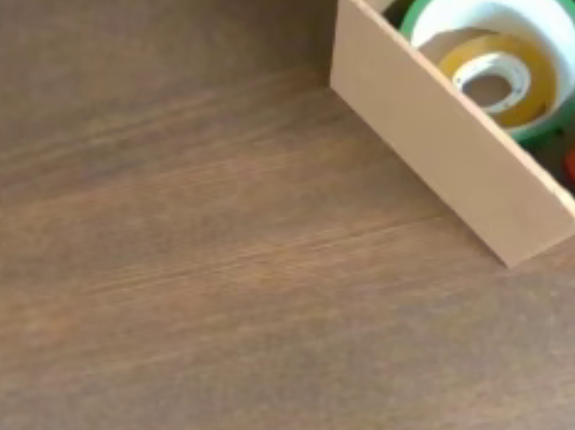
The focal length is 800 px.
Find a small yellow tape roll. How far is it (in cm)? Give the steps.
Position in the image: (500, 57)
Endpoints: (470, 40), (545, 114)
Apparent size = √((545 − 470)² + (114 − 40)²) = 105 px
True size ≈ 5.4 cm
Distance = focal length × true size ÷ apparent size = 800 × 5.4 ÷ 105 = 41.1 cm
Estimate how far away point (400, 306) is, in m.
0.401
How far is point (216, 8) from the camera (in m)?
0.438
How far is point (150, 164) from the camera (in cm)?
42.3
